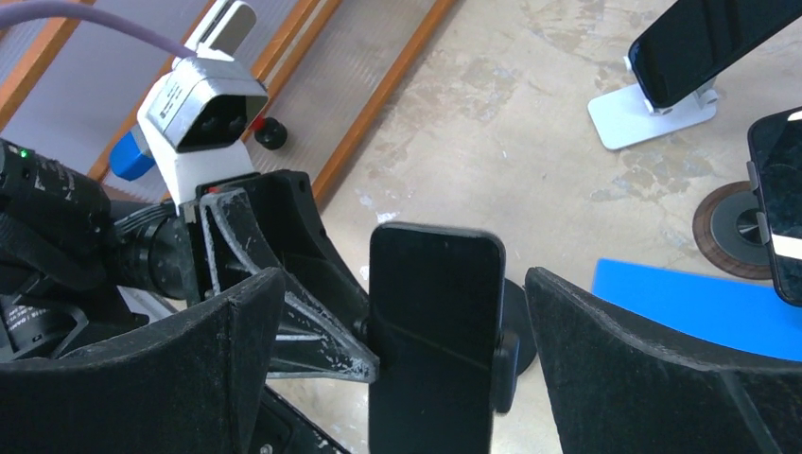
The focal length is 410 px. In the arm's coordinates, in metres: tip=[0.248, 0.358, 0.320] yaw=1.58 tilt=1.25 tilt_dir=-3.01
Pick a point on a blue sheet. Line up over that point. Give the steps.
Blue sheet: pixel (730, 312)
Going straight down, the gripper lands at: (446, 301)
Gap right in the image ≈ 0.199 m
Gap up in the image ≈ 0.016 m (measured parallel to the ground, though from here the point appears below the landing spot)
Image right, in the arm's axes = (cos(yaw), sin(yaw)) = (cos(1.58), sin(1.58)) = (-0.009, 1.000)
Image up, in the arm's axes = (-sin(yaw), cos(yaw)) = (-1.000, -0.009)
Move = gap right × image right + gap up × image up = 0.199 × (-0.009, 1.000) + 0.016 × (-1.000, -0.009) = (-0.018, 0.199) m
Goal = tip + move = (0.248, 0.358) + (-0.018, 0.199) = (0.230, 0.557) m
Length of the move = √((-0.018)² + 0.199²) = 0.200 m
Already lined up (within 0.02 m)? 0.200 ≥ 0.02, so no
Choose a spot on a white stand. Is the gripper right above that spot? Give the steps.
White stand: pixel (627, 122)
Going straight down, the gripper lands at: (446, 301)
Gap right in the image ≈ 0.144 m
Gap up in the image ≈ 0.218 m
Image right, in the arm's axes = (cos(yaw), sin(yaw)) = (cos(1.58), sin(1.58)) = (-0.009, 1.000)
Image up, in the arm's axes = (-sin(yaw), cos(yaw)) = (-1.000, -0.009)
Move = gap right × image right + gap up × image up = 0.144 × (-0.009, 1.000) + 0.218 × (-1.000, -0.009) = (-0.219, 0.142) m
Goal = tip + move = (0.248, 0.358) + (-0.219, 0.142) = (0.029, 0.500) m
Length of the move = √((-0.219)² + 0.142²) = 0.261 m
Lined up (within 0.02 m)? 0.261 ≥ 0.02, so no
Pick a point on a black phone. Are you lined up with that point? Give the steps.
Black phone: pixel (706, 32)
Going straight down, the gripper lands at: (446, 301)
Gap right in the image ≈ 0.191 m
Gap up in the image ≈ 0.227 m
Image right, in the arm's axes = (cos(yaw), sin(yaw)) = (cos(1.58), sin(1.58)) = (-0.009, 1.000)
Image up, in the arm's axes = (-sin(yaw), cos(yaw)) = (-1.000, -0.009)
Move = gap right × image right + gap up × image up = 0.191 × (-0.009, 1.000) + 0.227 × (-1.000, -0.009) = (-0.229, 0.189) m
Goal = tip + move = (0.248, 0.358) + (-0.229, 0.189) = (0.019, 0.547) m
Length of the move = √((-0.229)² + 0.189²) = 0.297 m
Lined up (within 0.02 m)? 0.297 ≥ 0.02, so no
